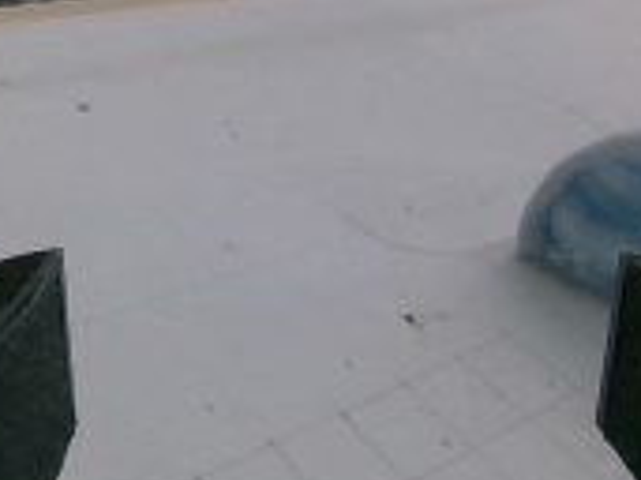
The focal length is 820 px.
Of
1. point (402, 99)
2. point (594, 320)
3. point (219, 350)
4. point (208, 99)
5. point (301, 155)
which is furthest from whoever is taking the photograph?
point (402, 99)

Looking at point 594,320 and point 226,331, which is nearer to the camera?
point 226,331

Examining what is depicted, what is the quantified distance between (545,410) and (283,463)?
0.069 m

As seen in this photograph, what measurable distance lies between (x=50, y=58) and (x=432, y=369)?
0.221 meters

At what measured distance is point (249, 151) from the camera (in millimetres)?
292

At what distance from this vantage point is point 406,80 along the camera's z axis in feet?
1.205

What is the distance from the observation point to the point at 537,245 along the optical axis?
0.840 ft

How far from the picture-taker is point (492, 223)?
0.274 metres

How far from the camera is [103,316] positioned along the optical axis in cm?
20.7

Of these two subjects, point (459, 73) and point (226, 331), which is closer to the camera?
point (226, 331)

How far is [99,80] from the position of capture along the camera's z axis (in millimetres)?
325

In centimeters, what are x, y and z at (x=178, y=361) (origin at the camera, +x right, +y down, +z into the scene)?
(-3.5, 3.0, 19.7)

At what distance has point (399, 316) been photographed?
22.5 cm

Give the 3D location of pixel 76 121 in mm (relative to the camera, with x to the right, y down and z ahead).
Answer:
(-89, -43, 293)

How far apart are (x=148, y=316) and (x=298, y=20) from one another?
0.804ft

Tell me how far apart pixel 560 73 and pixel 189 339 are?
26.4cm

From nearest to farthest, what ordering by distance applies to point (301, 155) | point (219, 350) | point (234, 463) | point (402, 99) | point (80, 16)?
point (234, 463)
point (219, 350)
point (301, 155)
point (402, 99)
point (80, 16)

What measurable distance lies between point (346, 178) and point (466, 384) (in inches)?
3.99

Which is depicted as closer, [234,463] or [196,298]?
[234,463]

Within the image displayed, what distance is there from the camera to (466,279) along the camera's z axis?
245mm

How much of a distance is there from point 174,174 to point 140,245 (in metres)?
0.044

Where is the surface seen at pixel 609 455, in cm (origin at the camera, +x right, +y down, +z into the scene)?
(6.7, 5.0, 19.3)

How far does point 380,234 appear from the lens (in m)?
0.259
